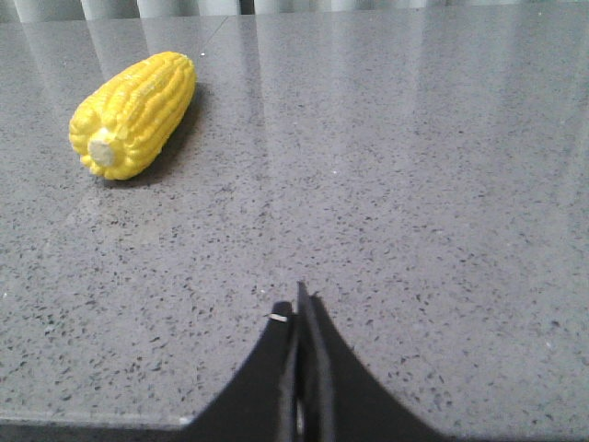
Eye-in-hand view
[INFO] the cob near x=134, y=114 L/R: left
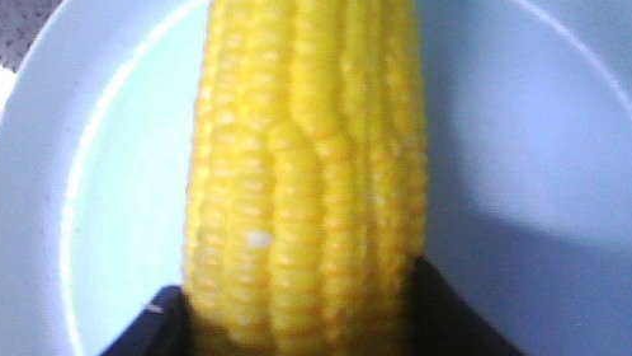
[INFO] the plate near x=550, y=121 L/R: right
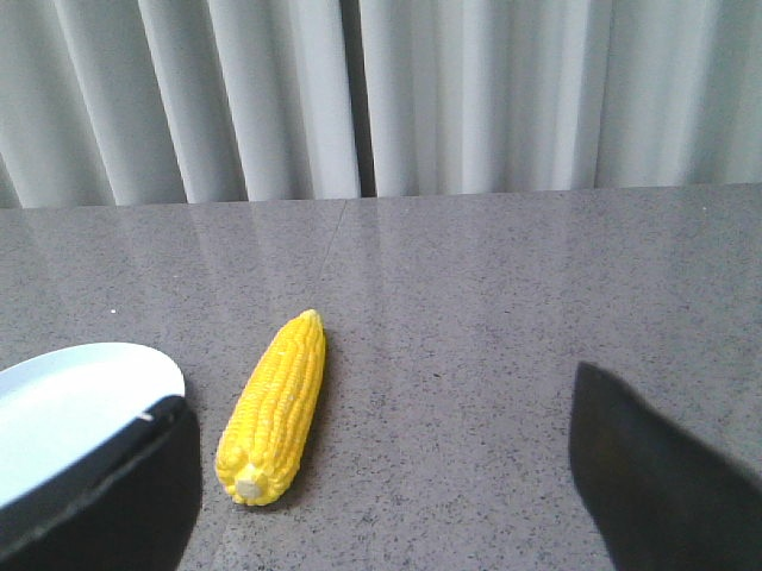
[INFO] the corn near x=276, y=406 L/R: left
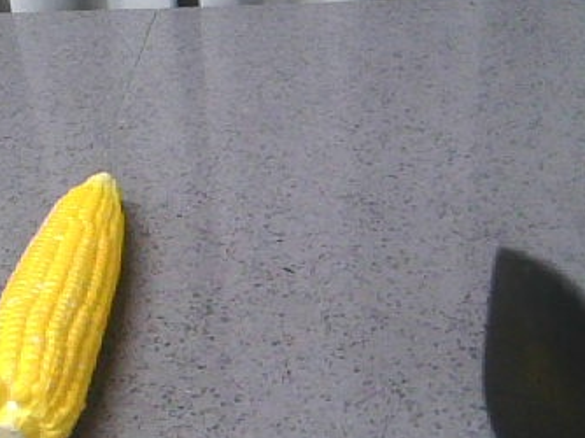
[INFO] the corn near x=53, y=316 L/R: left
